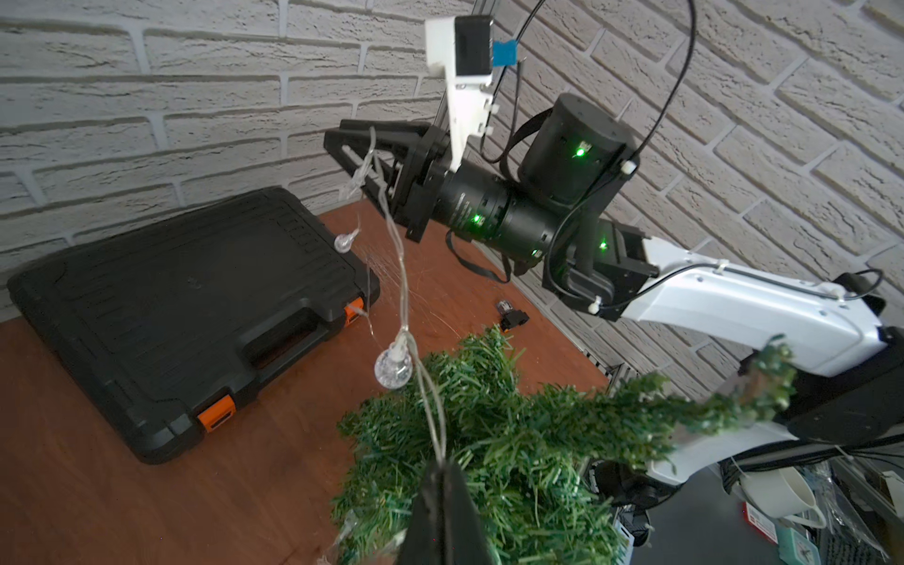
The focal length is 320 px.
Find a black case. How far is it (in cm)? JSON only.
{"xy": [165, 310], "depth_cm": 40.5}
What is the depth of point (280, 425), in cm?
44.9
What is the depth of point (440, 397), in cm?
22.7
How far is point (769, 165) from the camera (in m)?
0.501
